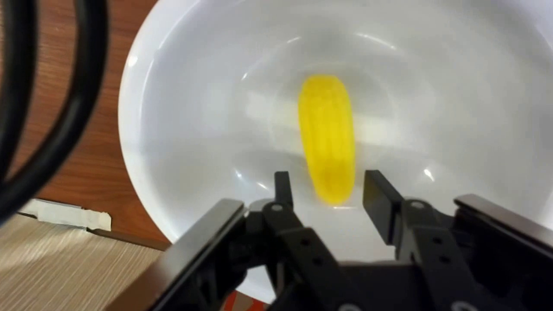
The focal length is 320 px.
1. I'd like the distance from the camera to the spot at pixel 324,215. Use centimeters. Roughly is fine.
Looks like 12 cm.
2. i need the depth for the spot at pixel 434,141
Use centimeters. Roughly is fine.
The camera is 20 cm from the spot at pixel 434,141.
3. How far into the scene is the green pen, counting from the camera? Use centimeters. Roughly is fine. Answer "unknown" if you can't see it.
unknown
4. Do you have the yellow corn cob in sight? Reply YES or NO.
YES
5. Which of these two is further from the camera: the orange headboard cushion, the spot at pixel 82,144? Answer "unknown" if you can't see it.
unknown
